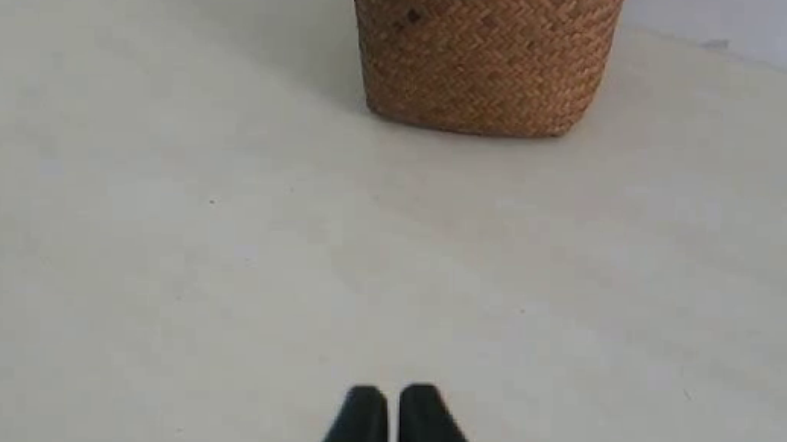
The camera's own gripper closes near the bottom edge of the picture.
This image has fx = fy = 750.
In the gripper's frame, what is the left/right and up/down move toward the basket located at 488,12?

You'd move 2.5 inches right and 1.5 inches up.

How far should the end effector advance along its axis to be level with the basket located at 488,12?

Roughly 16.4 inches ahead of the tips.

